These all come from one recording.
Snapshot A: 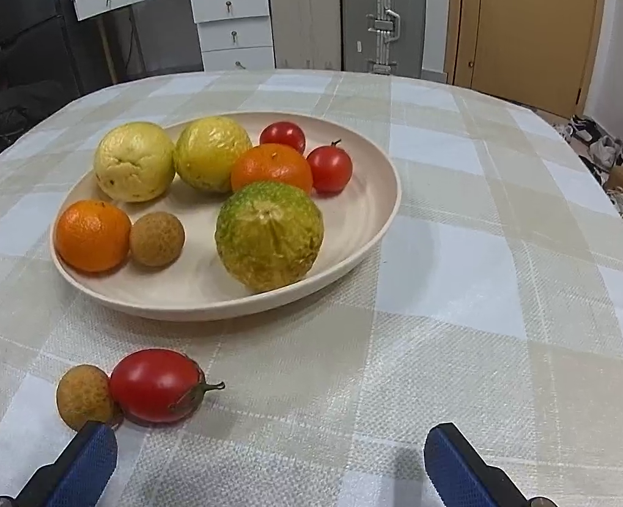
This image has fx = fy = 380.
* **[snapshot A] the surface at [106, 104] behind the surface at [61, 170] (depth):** 14.5 centimetres
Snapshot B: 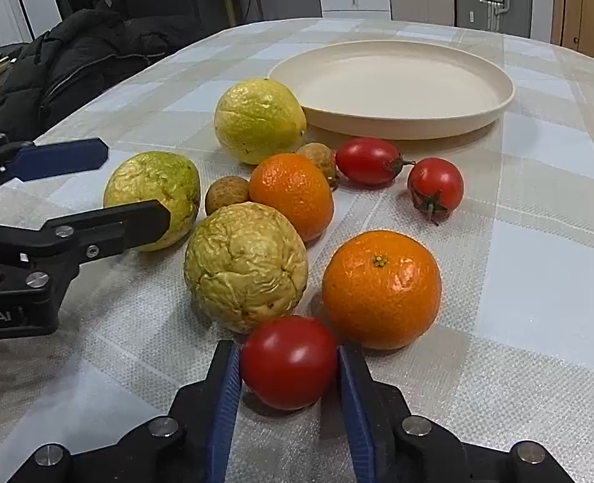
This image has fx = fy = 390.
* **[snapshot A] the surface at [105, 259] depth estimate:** 16.8 centimetres
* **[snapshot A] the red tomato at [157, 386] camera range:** 11.8 centimetres
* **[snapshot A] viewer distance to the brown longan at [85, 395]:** 11.2 centimetres
